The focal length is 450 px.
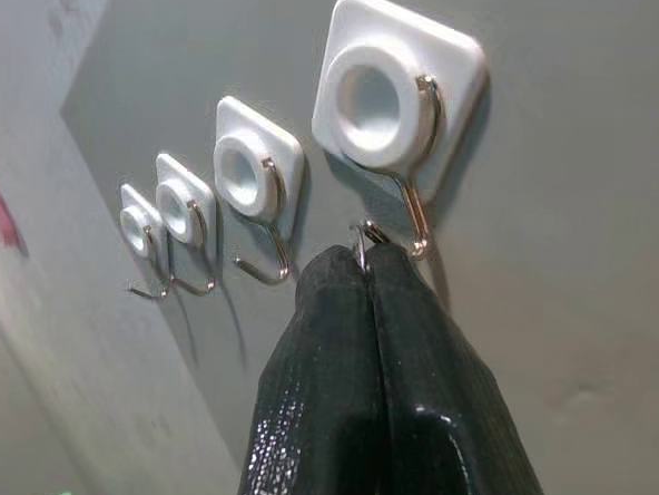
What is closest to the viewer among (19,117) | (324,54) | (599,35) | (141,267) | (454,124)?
(599,35)

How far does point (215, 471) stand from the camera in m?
0.351

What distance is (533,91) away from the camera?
3.60 inches

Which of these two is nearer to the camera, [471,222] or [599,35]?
[599,35]

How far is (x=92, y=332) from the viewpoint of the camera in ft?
1.587

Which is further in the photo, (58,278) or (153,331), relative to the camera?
(58,278)

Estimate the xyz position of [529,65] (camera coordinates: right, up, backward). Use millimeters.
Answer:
(40, 36, -90)

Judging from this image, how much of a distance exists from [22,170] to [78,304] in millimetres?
148

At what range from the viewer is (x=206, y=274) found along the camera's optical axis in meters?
0.226

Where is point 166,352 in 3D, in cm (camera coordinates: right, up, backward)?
(-11.5, -7.4, -32.2)

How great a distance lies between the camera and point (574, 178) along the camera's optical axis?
0.093m

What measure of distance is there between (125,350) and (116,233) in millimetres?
155

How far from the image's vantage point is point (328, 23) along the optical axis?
0.119 m

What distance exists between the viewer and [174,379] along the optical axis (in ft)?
1.095

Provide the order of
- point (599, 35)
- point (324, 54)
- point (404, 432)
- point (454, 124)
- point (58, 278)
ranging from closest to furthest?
point (404, 432)
point (599, 35)
point (454, 124)
point (324, 54)
point (58, 278)

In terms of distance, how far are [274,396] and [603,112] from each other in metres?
0.078

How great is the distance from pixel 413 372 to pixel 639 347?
0.213 ft

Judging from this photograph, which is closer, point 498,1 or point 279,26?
point 498,1

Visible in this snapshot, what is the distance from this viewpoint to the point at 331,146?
5.08 inches

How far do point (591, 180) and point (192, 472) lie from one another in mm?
418

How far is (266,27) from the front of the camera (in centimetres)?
13.5

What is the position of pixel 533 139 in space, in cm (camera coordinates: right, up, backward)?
(4.3, 2.3, -9.5)

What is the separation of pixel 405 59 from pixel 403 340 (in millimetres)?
64
